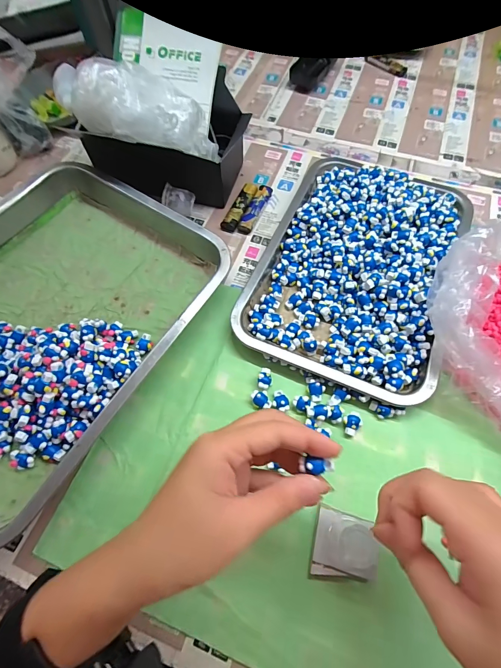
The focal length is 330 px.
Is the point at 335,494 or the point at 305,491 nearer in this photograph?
the point at 305,491

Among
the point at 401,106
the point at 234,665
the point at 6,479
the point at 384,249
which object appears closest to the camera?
the point at 234,665

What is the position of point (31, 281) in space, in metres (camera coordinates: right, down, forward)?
(-0.252, -0.060, 0.379)

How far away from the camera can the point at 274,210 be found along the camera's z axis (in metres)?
0.45

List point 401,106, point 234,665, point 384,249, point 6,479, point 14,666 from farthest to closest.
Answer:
point 401,106
point 384,249
point 6,479
point 234,665
point 14,666

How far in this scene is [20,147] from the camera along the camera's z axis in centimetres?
45.7

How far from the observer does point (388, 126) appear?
0.52 metres

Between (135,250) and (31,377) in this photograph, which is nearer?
(31,377)

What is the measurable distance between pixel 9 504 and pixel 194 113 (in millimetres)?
437

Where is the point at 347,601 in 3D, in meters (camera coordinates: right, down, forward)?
(0.075, 0.206, 0.255)

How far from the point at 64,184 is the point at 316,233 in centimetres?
31.6

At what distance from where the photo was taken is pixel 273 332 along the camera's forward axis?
0.34m

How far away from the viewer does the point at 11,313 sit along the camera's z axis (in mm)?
367

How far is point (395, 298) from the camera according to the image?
339 millimetres

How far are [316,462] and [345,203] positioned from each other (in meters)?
0.31

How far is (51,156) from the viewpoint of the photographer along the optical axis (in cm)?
47.2

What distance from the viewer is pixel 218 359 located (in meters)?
0.35

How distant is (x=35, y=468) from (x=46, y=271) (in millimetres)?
217

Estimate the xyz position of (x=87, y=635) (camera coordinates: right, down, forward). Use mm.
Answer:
(-85, 158, 173)

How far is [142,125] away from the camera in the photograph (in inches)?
14.29

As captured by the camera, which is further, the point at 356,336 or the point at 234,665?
the point at 356,336

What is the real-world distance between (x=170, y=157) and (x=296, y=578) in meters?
0.48

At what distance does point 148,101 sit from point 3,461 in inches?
15.62
